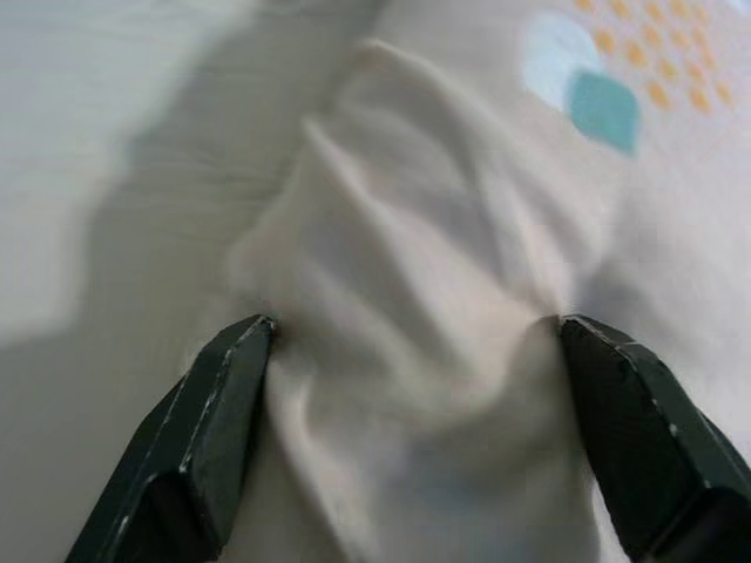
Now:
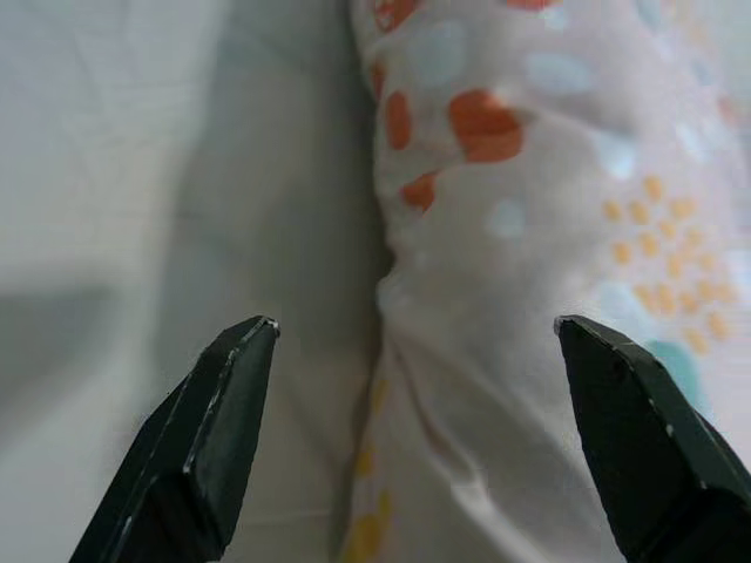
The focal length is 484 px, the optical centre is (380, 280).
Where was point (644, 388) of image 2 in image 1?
on the gripper
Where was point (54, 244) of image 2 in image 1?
out of view
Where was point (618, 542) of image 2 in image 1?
on the gripper
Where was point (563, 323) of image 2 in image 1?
on the gripper
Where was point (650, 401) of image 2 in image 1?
on the gripper
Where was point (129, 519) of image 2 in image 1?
on the gripper
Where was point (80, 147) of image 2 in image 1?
out of view
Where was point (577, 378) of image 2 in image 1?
on the gripper
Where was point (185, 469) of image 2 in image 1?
on the gripper
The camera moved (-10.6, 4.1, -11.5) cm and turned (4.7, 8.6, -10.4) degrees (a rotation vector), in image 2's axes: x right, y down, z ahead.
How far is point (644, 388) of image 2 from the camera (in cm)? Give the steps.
Match in image 1: it moves with the camera, so can't triangulate
Estimated depth ≈ 7.9 cm
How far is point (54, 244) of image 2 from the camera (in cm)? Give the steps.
Match in image 1: out of view, so can't triangulate
Estimated depth ≈ 15.3 cm
